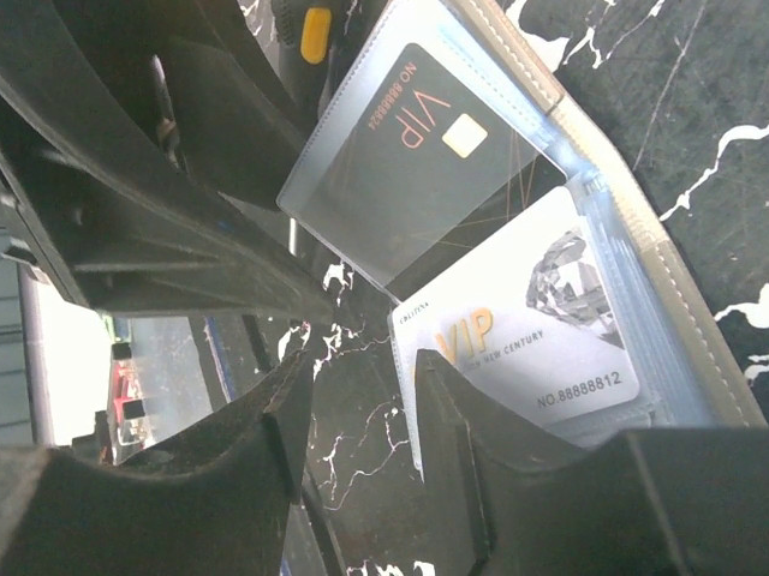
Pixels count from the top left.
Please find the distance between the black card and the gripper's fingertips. That's about 2.3 inches.
